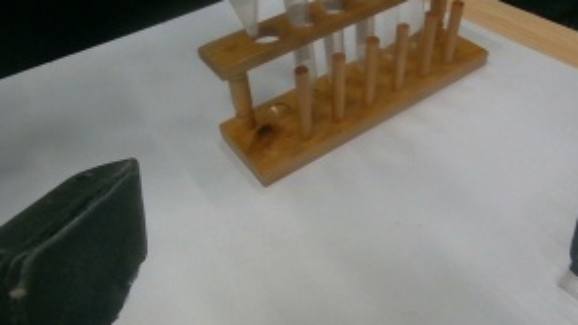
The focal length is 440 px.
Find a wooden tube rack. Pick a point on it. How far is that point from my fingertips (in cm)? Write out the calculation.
Where the fingertips would meet: at (347, 176), depth: about 11.2 cm
Wooden tube rack: at (281, 132), depth: about 33.2 cm
Ahead = object depth - fingertip depth = 33.2 - 11.2 = 22.0 cm
Right of the fingertips: about -3.2 cm
Down from the fingertips: about -2.0 cm
Straight-line distance = sqrt(ahead^2 + right^2 + down^2) = sqrt(22.0^2 + (-3.2)^2 + (-2.0)^2) = 22.3 cm
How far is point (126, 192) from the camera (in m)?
0.079
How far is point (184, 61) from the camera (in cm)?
44.0
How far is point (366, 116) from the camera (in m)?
0.340
